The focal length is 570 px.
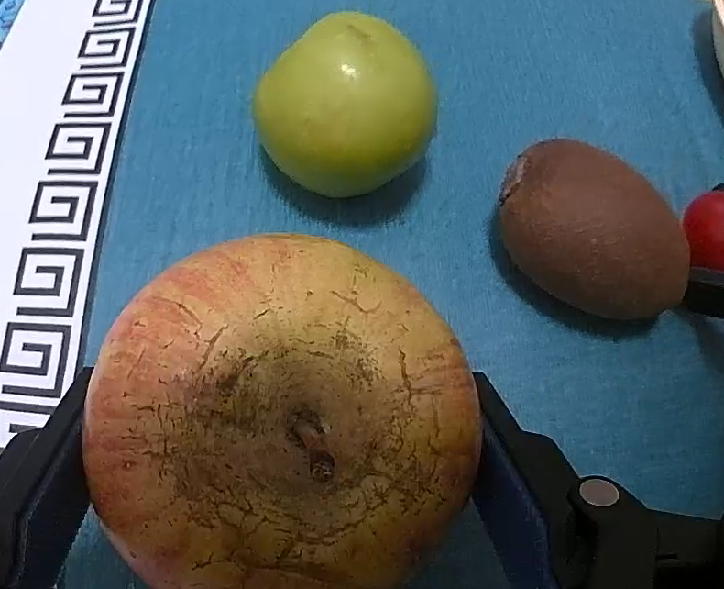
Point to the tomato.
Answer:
(720, 231)

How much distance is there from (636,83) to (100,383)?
23.5 centimetres

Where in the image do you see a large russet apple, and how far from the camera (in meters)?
[279, 431], 0.077 meters

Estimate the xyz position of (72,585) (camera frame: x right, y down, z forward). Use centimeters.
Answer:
(-7.2, 8.0, 12.0)

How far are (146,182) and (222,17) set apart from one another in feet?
0.270

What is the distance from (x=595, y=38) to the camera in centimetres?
22.4

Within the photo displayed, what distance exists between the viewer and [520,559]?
7.8 cm

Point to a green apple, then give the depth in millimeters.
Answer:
(342, 114), 139 millimeters

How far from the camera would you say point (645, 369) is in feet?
0.540

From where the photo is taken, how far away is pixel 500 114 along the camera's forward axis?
19.7 cm

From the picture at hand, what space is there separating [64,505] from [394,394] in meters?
0.055

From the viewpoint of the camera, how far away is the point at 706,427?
6.26 inches

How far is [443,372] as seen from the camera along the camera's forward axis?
0.296 feet

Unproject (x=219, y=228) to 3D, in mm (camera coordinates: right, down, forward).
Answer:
(-43, -20, 165)

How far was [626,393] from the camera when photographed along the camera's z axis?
0.161 metres

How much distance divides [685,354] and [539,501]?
12.3cm

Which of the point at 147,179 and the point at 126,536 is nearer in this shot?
the point at 126,536

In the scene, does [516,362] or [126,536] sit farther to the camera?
[516,362]

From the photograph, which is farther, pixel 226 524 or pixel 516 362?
pixel 516 362

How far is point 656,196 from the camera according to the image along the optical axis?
0.497 ft
